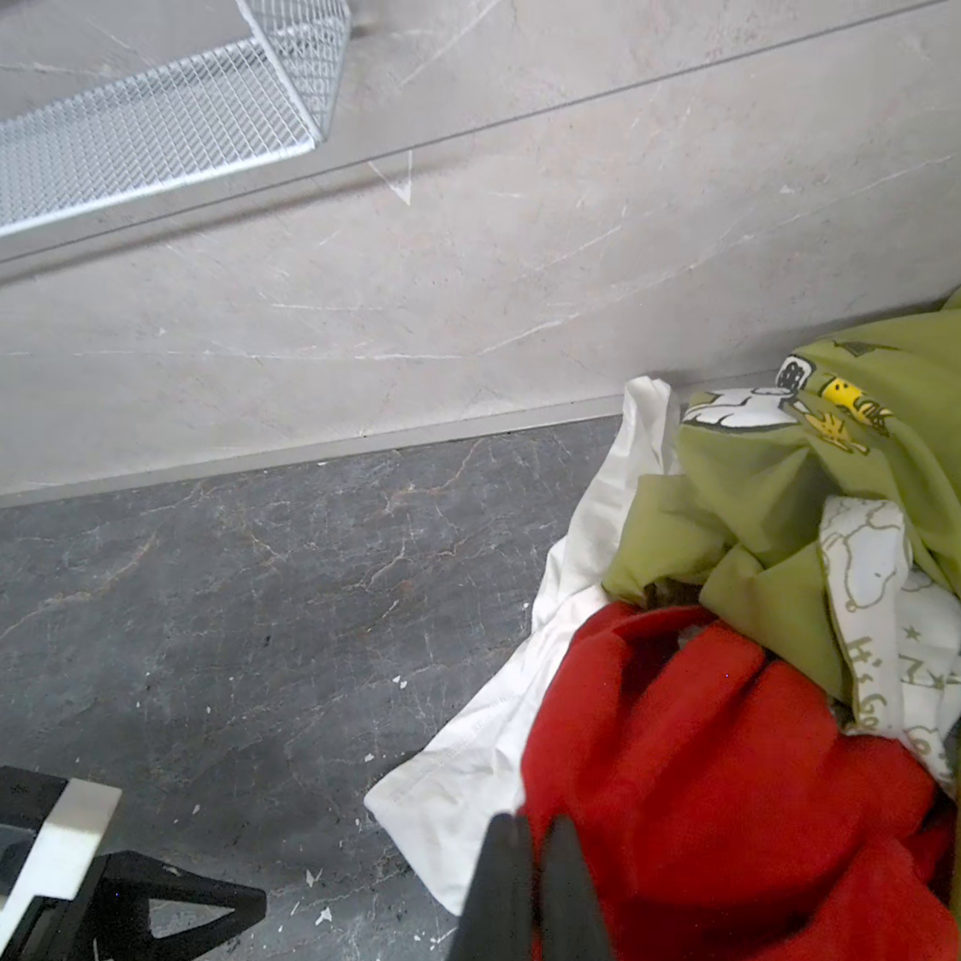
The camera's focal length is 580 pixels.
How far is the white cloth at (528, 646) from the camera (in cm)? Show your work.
Physical size ~ 36.8 cm
Edges: (409, 862), (670, 393)
Apparent size = sqrt((670 - 409)**2 + (862 - 393)**2) = 537 px
Depth = focal length * physical size / apparent size = 580 * 36.8 / 537 = 39.7 cm
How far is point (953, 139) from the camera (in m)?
0.359
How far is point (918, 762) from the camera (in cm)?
24.4
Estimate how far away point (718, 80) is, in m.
0.336
